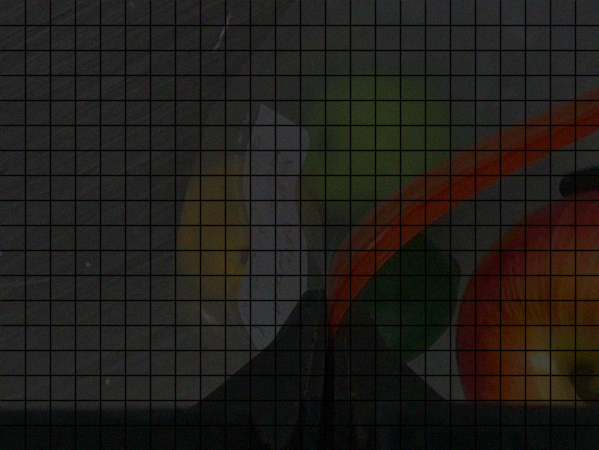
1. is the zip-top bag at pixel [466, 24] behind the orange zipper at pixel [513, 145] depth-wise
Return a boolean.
True
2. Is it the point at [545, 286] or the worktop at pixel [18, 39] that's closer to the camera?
It's the point at [545, 286].
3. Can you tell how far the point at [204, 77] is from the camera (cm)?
It's 36.8 centimetres away.
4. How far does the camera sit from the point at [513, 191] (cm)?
Its depth is about 35.3 centimetres.
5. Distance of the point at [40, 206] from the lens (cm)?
It's 38.5 centimetres away.
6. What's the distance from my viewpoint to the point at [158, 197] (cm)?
Its depth is about 37.7 centimetres.
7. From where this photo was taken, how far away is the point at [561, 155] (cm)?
It's 35.0 centimetres away.
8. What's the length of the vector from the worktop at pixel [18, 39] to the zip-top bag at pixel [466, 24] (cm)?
It comes to 26.1 centimetres.
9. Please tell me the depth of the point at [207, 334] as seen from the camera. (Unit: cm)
38.0 centimetres or so.
